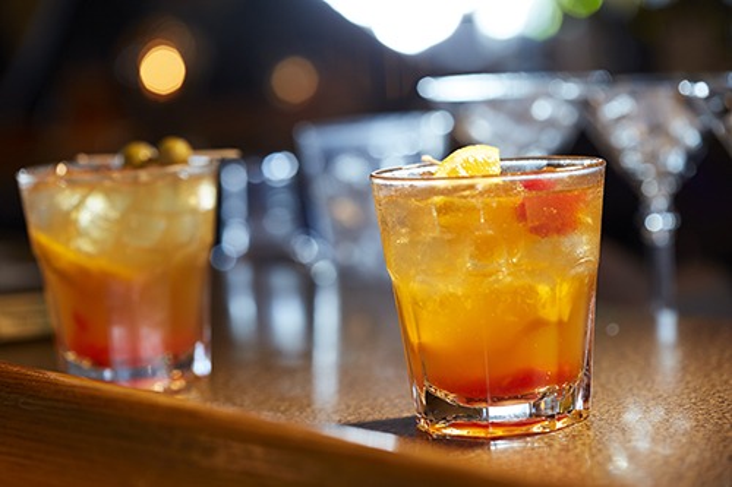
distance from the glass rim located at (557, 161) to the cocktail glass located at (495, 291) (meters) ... 0.062
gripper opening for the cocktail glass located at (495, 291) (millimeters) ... 76
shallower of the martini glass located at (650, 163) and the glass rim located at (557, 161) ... glass rim
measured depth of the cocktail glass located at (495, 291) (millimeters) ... 727
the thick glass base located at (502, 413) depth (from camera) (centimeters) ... 72.9
